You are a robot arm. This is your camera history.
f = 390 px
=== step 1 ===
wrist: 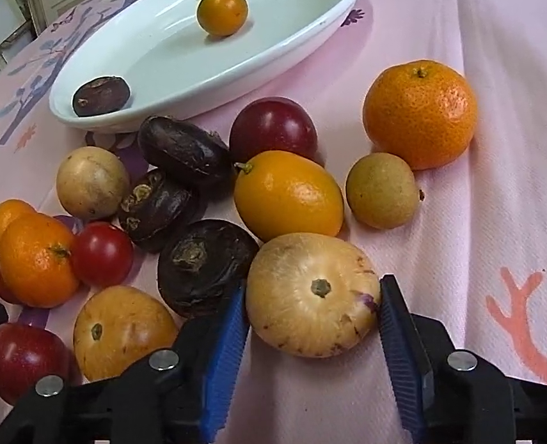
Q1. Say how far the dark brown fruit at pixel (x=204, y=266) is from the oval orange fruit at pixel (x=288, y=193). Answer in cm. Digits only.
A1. 4.0

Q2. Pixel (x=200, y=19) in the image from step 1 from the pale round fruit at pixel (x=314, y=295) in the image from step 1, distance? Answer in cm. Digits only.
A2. 24.3

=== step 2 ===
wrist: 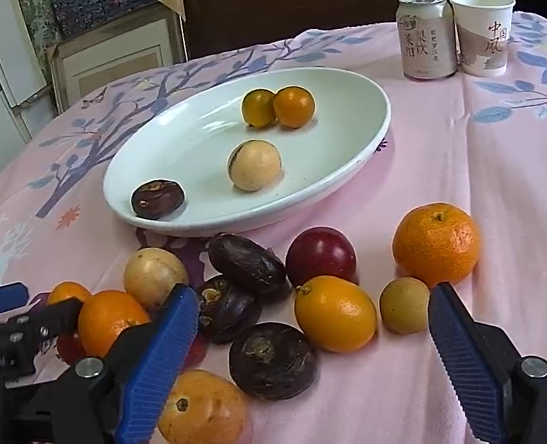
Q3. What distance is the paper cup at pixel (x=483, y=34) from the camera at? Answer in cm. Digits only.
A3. 32.7

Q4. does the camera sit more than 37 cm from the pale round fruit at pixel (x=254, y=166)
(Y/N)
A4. N

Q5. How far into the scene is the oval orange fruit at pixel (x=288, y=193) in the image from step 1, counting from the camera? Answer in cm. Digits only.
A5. 13.2

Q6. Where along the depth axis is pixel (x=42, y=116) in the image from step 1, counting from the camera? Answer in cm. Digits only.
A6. 32.7

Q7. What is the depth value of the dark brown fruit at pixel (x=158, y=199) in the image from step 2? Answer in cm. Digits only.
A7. 28.5

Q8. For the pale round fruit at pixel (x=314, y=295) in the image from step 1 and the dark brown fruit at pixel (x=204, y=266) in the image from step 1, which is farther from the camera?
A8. dark brown fruit

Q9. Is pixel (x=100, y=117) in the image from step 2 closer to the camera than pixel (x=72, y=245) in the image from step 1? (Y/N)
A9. N

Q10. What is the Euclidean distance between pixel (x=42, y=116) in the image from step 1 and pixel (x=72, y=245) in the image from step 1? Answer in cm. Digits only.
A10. 23.6

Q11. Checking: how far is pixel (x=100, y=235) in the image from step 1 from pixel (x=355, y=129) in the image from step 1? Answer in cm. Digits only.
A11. 12.8

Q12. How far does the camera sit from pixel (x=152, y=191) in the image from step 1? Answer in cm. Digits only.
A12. 17.0

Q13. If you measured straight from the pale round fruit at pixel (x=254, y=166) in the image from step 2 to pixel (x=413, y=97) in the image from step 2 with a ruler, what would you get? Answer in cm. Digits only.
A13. 19.1

